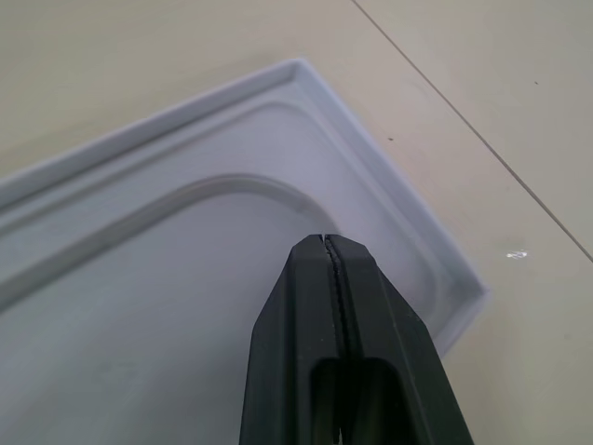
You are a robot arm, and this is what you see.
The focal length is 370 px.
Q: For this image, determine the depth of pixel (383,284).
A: 2.8 in
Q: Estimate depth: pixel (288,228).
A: 4.4 in
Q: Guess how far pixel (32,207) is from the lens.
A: 3.6 in
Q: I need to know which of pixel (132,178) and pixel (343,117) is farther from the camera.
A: pixel (343,117)
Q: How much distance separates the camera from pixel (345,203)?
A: 4.9 in
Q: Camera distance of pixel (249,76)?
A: 4.8 in
